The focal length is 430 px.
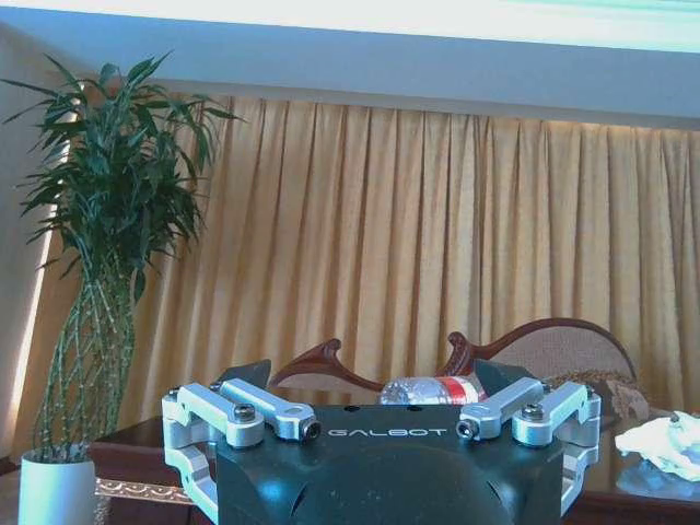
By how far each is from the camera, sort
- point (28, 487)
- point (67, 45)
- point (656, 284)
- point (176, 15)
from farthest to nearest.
point (656, 284), point (67, 45), point (176, 15), point (28, 487)

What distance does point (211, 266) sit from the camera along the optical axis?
2.536 m

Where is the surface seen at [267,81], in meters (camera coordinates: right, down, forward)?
(-0.472, -1.040, 2.394)

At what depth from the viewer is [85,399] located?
1.900 meters

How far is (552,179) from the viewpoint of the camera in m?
2.647

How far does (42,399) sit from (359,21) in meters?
2.586

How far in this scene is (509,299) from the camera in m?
2.547

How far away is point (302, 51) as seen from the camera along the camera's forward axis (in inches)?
82.09

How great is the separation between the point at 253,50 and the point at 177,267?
127.1 cm

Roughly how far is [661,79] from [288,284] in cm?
216.6

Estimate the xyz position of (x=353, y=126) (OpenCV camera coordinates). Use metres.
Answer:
(0.011, -0.877, 2.668)

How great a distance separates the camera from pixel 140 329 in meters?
2.444

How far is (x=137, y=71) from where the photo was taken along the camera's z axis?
1813 mm

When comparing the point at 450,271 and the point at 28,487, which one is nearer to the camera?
the point at 28,487

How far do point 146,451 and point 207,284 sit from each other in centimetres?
226.1

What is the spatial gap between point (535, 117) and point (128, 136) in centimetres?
229.1

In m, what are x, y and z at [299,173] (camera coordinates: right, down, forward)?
(-0.322, -0.575, 2.623)

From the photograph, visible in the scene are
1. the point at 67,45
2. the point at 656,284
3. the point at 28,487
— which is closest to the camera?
the point at 28,487

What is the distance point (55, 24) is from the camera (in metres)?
2.031

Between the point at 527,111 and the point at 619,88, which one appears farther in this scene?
the point at 527,111

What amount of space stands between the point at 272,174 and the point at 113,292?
1.166 m

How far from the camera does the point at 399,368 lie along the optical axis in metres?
2.432

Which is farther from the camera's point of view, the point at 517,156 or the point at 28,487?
the point at 517,156
